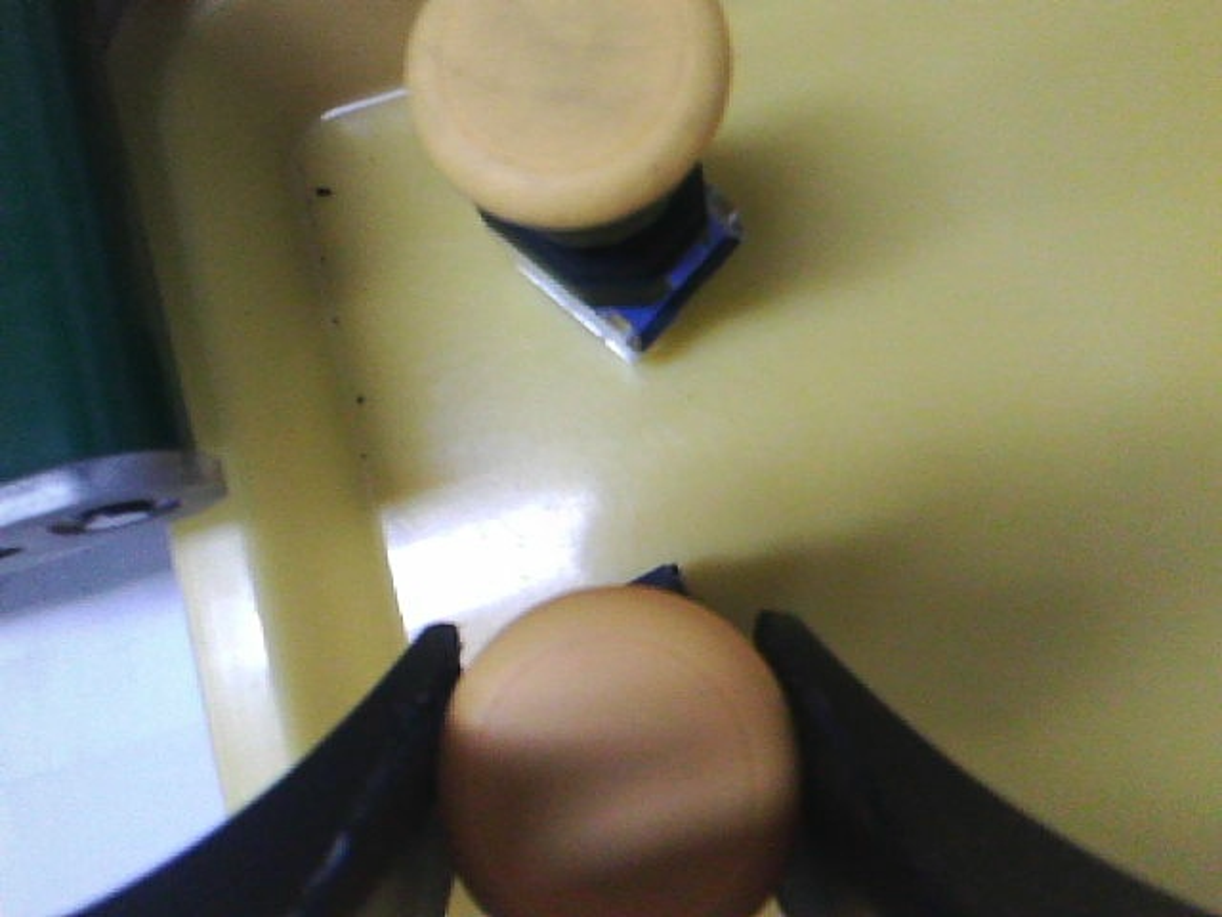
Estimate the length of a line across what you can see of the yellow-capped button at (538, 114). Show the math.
Actual span: about 3.5 cm
Edges: (415, 114), (720, 114)
Span in the image = 720 - 415 = 305 px
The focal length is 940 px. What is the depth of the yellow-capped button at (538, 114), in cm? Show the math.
Depth = focal length * actual span / span in the image = 940 * 3.5 / 305 = 10.8 cm
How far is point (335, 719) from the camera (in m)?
0.156
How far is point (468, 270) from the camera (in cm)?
18.6
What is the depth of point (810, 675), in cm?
9.6
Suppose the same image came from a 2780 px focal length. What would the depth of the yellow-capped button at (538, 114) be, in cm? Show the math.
Depth = focal length * actual span / span in the image = 2780 * 3.5 / 305 = 31.9 cm
